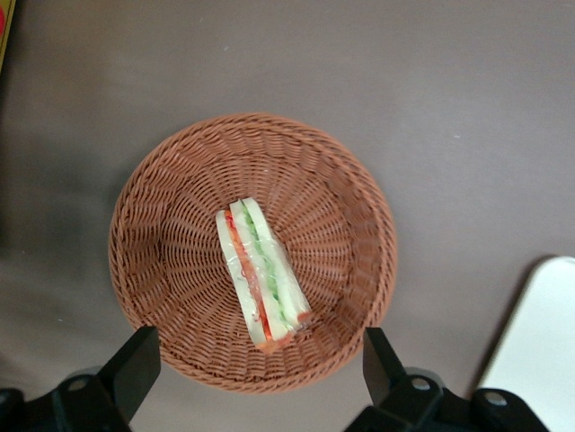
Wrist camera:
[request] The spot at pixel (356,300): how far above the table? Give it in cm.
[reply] 3.4
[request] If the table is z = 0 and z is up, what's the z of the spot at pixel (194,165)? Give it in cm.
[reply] 1.8
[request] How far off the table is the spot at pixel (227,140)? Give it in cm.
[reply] 3.4
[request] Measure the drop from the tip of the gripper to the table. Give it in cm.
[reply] 24.2
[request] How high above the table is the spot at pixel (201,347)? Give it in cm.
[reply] 3.0
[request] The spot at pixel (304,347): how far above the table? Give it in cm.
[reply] 3.1
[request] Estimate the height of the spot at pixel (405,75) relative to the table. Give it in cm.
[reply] 0.0
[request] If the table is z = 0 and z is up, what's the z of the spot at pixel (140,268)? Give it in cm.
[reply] 3.3
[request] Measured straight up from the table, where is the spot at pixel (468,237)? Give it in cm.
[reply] 0.0
